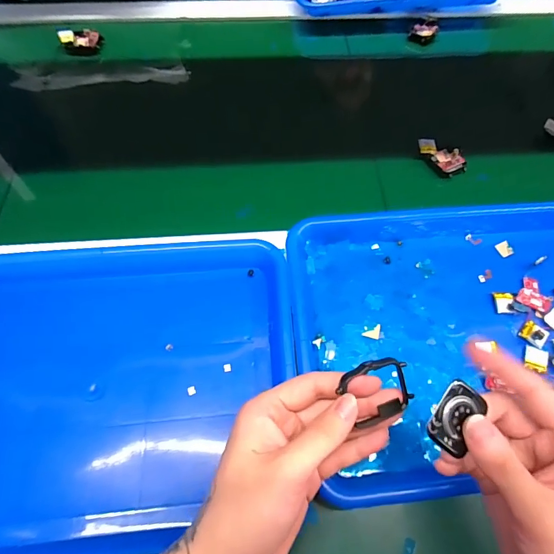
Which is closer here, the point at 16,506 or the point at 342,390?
the point at 342,390

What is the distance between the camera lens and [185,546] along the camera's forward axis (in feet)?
0.678

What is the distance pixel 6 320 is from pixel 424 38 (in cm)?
64.1

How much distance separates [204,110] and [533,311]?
1104 mm

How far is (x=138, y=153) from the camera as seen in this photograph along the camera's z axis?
3.882 feet

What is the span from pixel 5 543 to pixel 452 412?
40.4cm

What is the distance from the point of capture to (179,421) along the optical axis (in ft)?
1.610

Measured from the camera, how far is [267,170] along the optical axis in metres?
1.356

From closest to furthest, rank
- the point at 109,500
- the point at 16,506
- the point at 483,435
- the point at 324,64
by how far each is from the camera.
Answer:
the point at 483,435
the point at 16,506
the point at 109,500
the point at 324,64

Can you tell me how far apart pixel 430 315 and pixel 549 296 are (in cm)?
12.2

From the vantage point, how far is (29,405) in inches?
16.22

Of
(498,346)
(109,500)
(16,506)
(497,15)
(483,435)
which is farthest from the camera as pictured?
(497,15)

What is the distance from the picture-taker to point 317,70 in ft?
3.741

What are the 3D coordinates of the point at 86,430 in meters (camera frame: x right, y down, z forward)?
(-0.208, 0.170, 0.441)

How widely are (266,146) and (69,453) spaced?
1.097 m

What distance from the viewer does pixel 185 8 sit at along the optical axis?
613mm

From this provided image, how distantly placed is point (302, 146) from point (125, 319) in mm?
989

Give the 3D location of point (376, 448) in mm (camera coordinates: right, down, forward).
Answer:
(64, 109, 240)

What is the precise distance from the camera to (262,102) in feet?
4.006

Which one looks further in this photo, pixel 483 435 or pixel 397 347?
pixel 397 347

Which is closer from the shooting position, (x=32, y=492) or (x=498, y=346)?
(x=498, y=346)

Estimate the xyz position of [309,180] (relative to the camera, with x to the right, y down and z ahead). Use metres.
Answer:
(0.122, -0.342, 1.390)

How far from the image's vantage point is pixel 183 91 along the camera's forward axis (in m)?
1.154
